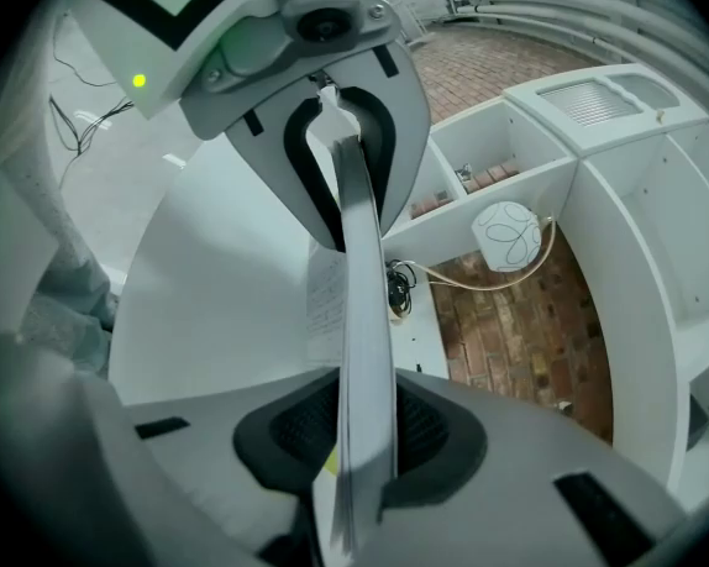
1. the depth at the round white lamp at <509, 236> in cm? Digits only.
23.4
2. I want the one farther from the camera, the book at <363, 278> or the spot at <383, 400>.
book at <363, 278>
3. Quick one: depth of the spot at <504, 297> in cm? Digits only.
44.6
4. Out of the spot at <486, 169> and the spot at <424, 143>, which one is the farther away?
spot at <486, 169>
